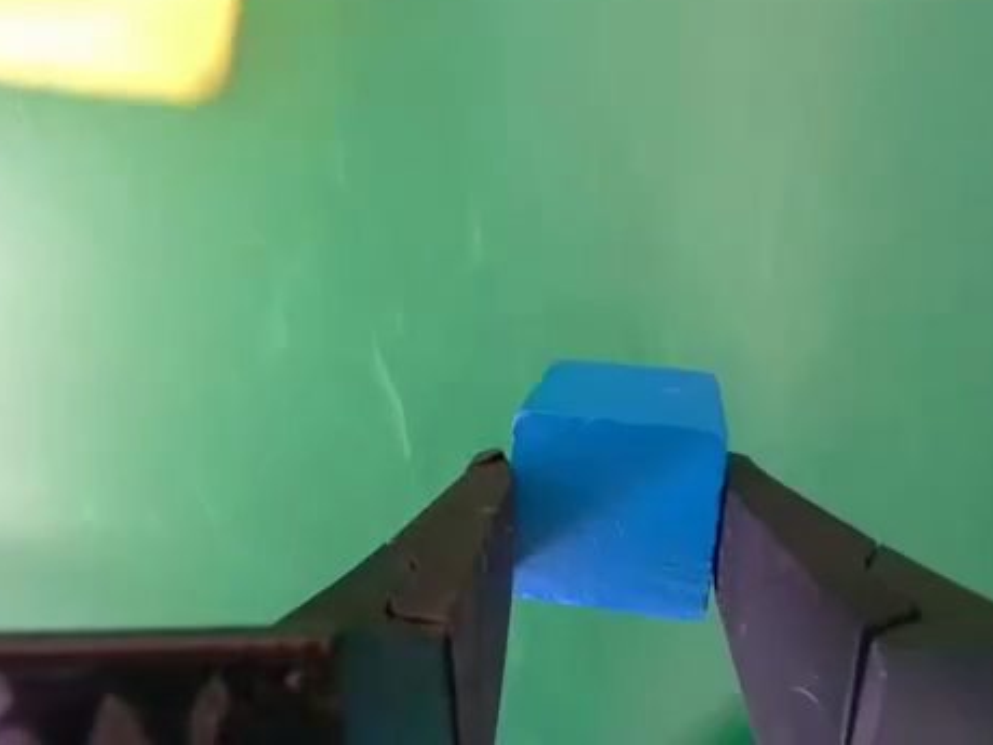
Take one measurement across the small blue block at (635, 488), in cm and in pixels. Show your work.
Actual size ≈ 2.8 cm
Opposite edges: (515, 475), (718, 498)
Apparent size = sqrt((718 - 515)^2 + (498 - 475)^2) = 204 px
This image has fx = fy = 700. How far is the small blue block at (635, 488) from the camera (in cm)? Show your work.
Depth = focal length * actual size / apparent size = 700 * 2.8 / 204 = 9.6 cm
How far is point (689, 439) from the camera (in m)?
0.092
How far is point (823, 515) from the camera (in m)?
0.083
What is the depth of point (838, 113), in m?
0.228
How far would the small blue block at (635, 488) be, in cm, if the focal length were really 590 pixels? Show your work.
Depth = focal length * actual size / apparent size = 590 * 2.8 / 204 = 8.1 cm
